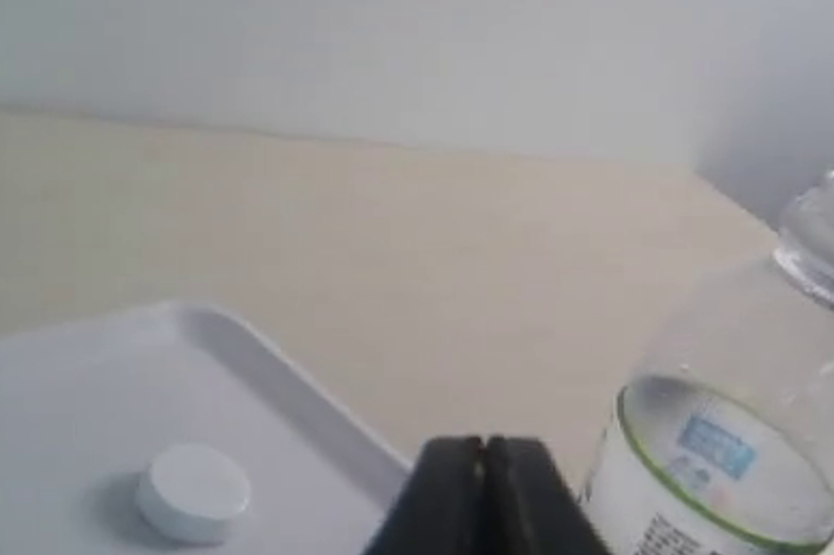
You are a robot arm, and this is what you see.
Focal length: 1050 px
What would you say the width of the cap is, in cm? Answer in JSON. -> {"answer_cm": 3.8}
